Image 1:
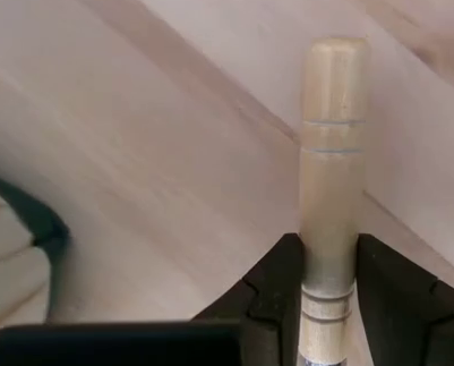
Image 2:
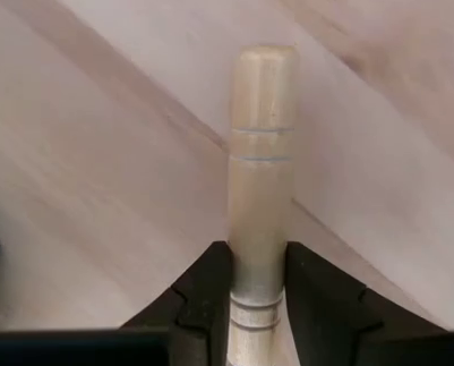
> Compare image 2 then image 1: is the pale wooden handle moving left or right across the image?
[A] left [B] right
B
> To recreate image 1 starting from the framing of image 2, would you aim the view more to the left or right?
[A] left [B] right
A
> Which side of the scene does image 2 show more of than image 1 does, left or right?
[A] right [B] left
A
